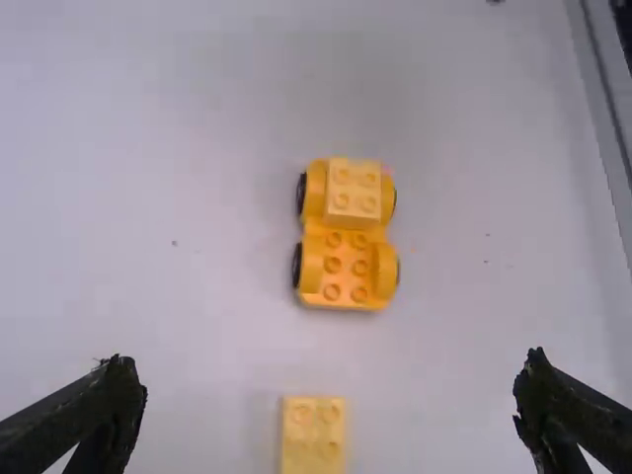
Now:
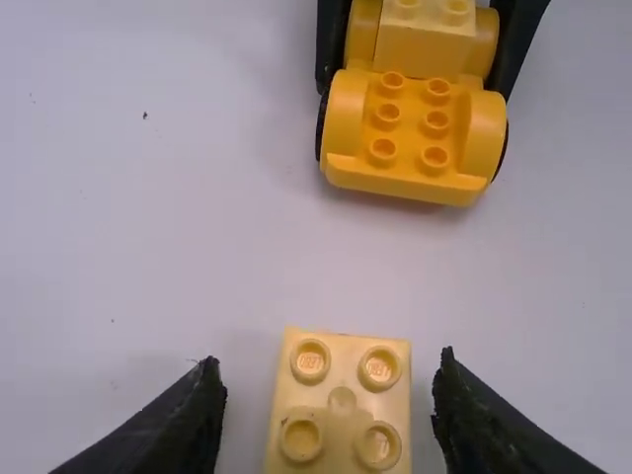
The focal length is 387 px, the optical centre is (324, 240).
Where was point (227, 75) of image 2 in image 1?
[227, 209]
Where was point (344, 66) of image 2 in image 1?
[304, 220]
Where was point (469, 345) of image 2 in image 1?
[375, 388]
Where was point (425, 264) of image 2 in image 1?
[354, 343]
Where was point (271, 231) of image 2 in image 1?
[268, 328]
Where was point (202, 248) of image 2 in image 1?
[230, 342]
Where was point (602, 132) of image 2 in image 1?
[458, 247]
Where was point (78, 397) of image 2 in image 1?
[176, 436]
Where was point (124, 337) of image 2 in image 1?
[194, 400]
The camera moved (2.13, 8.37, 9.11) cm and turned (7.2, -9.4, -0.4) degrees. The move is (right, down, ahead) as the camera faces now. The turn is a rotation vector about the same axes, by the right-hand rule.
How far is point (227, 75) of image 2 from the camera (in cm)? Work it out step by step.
In image 1: (227, 209)
Lens distortion: small
Without the rotation = (227, 209) rotated by (-7.2, 9.4, 0.4) degrees = (293, 258)
Shift in y = 258 - 75 = 183 px
Pixels from centre = 258 - 240 = 18 px
Depth = (focal length × move down - pixels from centre × move ahead) / shift = (387 × 8.37 - 18 × 9.11) / 183 = (3239.19 - 163.98) / 183 = 3075.21 / 183 = 16.8 cm
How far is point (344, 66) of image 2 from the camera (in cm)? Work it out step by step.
In image 1: (304, 220)
Lens distortion: small
Without the rotation = (304, 220) rotated by (-7.2, 9.4, 0.4) degrees = (368, 269)
Shift in y = 269 - 66 = 203 px
Pixels from centre = 269 - 240 = 29 px
Depth = (focal length × move down - pixels from centre × move ahead) / shift = (387 × 8.37 - 29 × 9.11) / 203 = (3239.19 - 264.19) / 203 = 2975 / 203 = 14.7 cm
